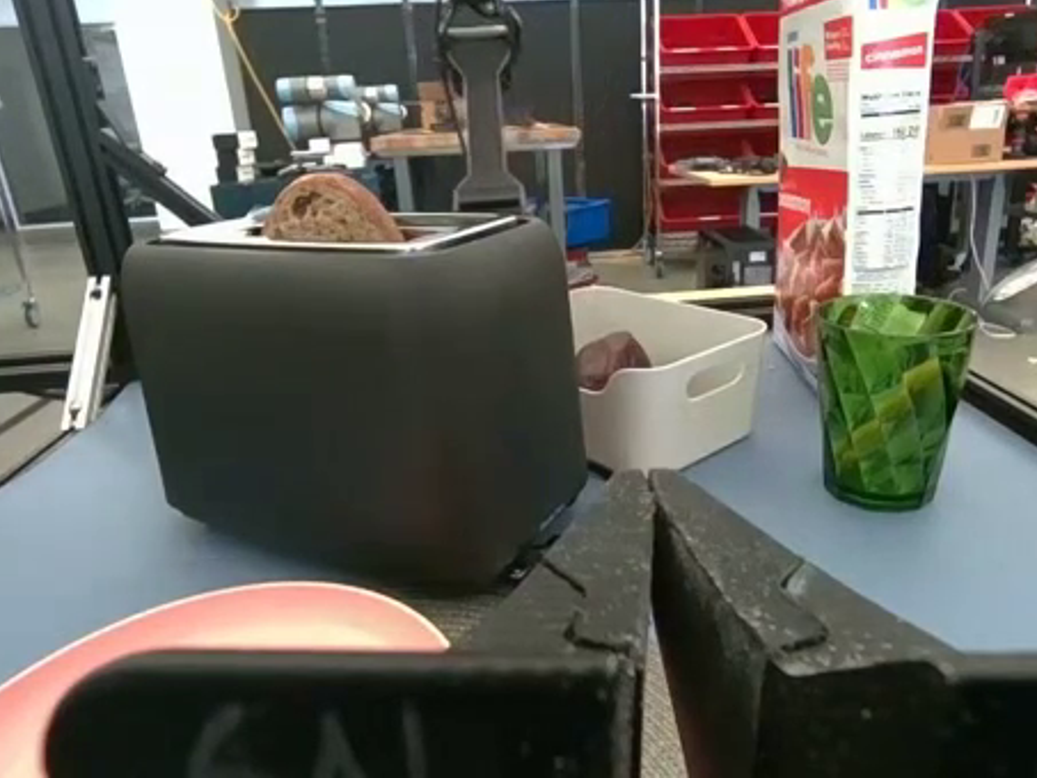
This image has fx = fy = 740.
(1) If this picture were projected onto a screen, which side would the green cup be on for the audience in front: right or left?
Solution: Right
(2) Assuming x increases rightward, does the green cup have a larger x-coordinate than the image's centre pixel?
Solution: Yes
